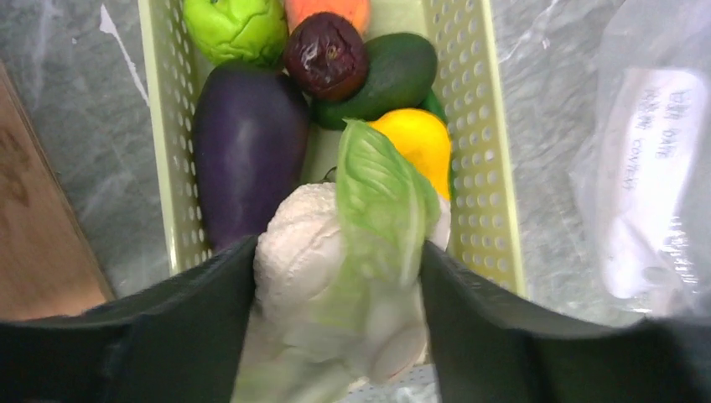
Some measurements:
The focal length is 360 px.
<question>Would you say the white cauliflower @ 309,269 is behind the large purple eggplant @ 243,142, depth-wise, from the camera's view? Return a boolean.</question>
<answer>False</answer>
<question>Depth to the spot at pixel 243,270, please. Round it.</question>
<answer>0.12 m</answer>
<question>In the actual world, the white cauliflower @ 309,269 is how far from the pale green tray @ 490,168? Round it.</question>
<answer>0.17 m</answer>
<question>How far away from the viewer does the pale green tray @ 490,168 sit? Round it.</question>
<answer>0.24 m</answer>
<question>What is the depth value of the spot at pixel 277,335? Round it.</question>
<answer>0.13 m</answer>
<question>Between the spot at pixel 500,342 and the spot at pixel 220,136, what's closest to the camera?</question>
<answer>The spot at pixel 500,342</answer>
<question>What's the depth to the spot at pixel 391,124? Round it.</question>
<answer>0.23 m</answer>
